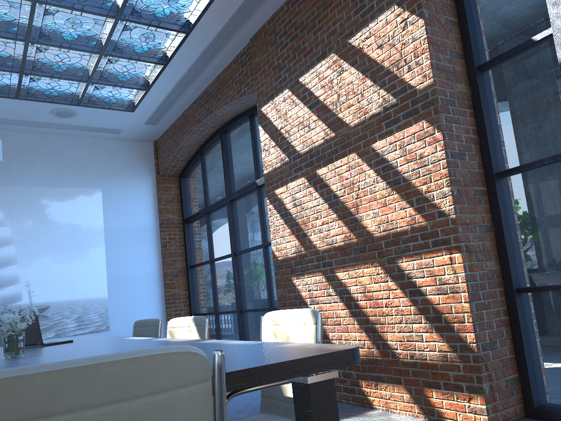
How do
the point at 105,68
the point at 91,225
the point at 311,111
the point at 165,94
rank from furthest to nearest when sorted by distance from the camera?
1. the point at 91,225
2. the point at 165,94
3. the point at 105,68
4. the point at 311,111

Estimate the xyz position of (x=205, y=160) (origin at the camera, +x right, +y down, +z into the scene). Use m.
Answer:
(-1.23, -1.14, 7.99)

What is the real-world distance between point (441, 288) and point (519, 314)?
548mm

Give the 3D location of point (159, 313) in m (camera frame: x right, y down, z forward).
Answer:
(-2.07, 1.42, 8.28)

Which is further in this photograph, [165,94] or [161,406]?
[165,94]

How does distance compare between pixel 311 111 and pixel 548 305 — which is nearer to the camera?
pixel 548 305

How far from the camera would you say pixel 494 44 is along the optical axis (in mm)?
3549

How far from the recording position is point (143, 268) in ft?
27.1

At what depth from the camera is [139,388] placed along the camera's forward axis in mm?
839

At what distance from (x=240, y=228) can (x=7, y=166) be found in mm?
3760

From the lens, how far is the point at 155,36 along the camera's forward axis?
17.8 feet

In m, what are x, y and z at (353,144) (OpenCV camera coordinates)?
(0.62, -0.73, 4.16)

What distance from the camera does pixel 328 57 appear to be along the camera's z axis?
4.42 m

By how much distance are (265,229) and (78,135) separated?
12.7 ft

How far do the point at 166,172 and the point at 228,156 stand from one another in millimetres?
1810

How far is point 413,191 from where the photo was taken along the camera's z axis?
3604 millimetres

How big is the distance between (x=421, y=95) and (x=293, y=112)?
168 cm

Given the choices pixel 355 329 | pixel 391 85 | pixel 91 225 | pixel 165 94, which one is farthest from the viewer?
pixel 91 225

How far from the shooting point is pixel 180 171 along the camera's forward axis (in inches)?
340

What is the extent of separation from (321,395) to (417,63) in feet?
9.25

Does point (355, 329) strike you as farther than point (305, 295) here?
No

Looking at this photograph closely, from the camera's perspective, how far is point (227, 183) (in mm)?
7191

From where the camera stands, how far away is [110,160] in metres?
8.29
